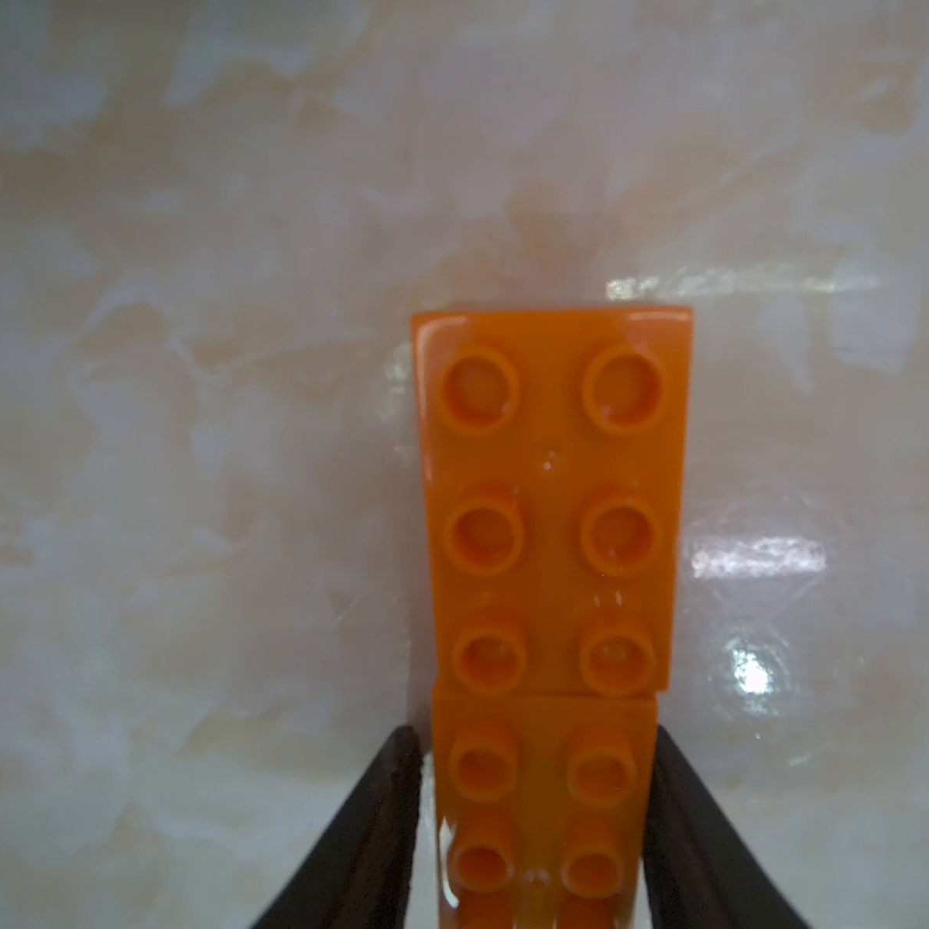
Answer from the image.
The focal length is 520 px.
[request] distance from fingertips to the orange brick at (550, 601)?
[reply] approximately 4.1 centimetres
